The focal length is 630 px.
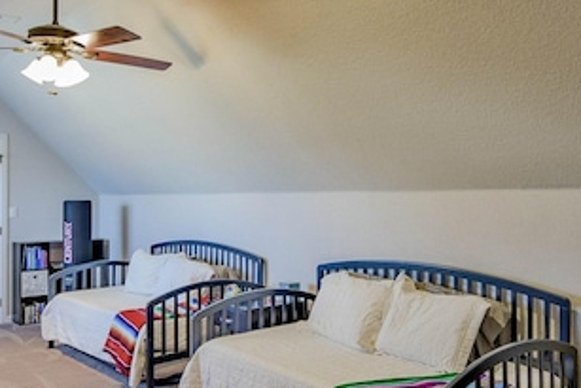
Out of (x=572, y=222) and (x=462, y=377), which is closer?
(x=462, y=377)

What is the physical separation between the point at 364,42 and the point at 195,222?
342cm

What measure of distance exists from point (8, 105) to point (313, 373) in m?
5.22

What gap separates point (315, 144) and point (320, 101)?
1.57ft

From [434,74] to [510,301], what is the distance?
4.26 feet

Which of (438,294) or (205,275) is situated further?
(205,275)

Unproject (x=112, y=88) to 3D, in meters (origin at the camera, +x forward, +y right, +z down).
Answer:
(5.16, -1.37, -0.83)

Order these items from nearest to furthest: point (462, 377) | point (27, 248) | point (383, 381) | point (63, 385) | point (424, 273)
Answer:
1. point (462, 377)
2. point (383, 381)
3. point (424, 273)
4. point (63, 385)
5. point (27, 248)

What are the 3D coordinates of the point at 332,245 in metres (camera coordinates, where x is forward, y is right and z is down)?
(4.53, 0.31, 0.37)

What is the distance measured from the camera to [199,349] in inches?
150

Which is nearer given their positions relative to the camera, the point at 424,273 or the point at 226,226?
the point at 424,273

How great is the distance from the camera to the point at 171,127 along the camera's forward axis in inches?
200

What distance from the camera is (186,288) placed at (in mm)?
4440

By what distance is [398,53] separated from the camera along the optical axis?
9.68 feet

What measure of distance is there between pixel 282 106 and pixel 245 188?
58.2 inches

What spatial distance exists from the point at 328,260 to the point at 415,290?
1080mm

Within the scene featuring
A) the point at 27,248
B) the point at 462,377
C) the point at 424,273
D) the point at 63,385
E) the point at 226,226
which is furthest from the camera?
the point at 27,248

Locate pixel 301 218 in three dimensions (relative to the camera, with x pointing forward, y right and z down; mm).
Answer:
(4804, 101, 186)

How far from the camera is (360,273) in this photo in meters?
4.21

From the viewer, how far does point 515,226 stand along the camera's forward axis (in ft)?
10.8

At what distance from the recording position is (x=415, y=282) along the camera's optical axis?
3.75 meters

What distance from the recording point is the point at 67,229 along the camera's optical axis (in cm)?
657

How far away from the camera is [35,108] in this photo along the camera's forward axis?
6.56 metres
